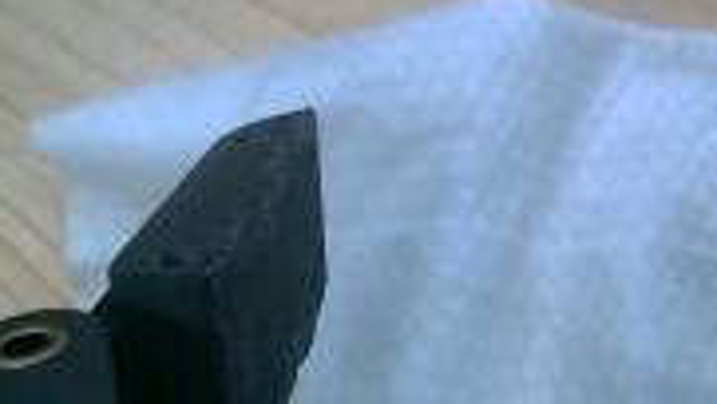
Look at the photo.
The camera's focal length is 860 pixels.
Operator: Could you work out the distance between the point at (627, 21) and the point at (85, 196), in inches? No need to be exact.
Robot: Somewhere around 4 in.
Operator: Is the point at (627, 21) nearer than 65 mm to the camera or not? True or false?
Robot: False
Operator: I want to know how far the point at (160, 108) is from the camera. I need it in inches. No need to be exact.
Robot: It's roughly 6 in from the lens.
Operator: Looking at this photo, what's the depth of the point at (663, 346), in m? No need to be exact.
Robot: Depth: 0.12 m.
